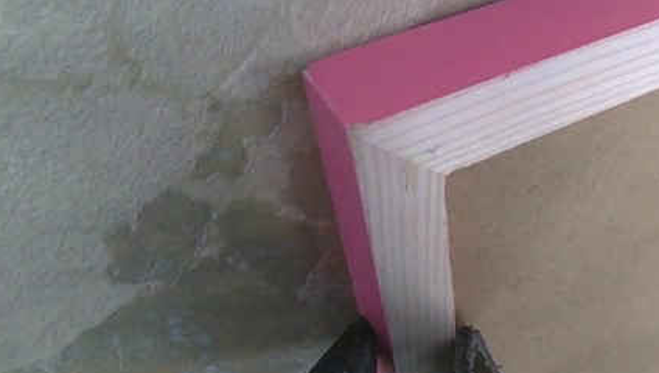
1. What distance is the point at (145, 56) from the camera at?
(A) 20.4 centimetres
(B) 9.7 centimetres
(B)
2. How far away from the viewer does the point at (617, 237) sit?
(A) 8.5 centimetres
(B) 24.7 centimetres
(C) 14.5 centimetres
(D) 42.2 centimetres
(C)
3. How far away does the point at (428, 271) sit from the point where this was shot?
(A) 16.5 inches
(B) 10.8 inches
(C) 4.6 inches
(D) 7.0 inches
(C)
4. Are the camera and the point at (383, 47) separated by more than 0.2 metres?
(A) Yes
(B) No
(B)
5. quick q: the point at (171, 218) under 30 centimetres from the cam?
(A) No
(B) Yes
(B)
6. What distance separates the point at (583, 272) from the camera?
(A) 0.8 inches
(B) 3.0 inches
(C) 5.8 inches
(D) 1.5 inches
(C)
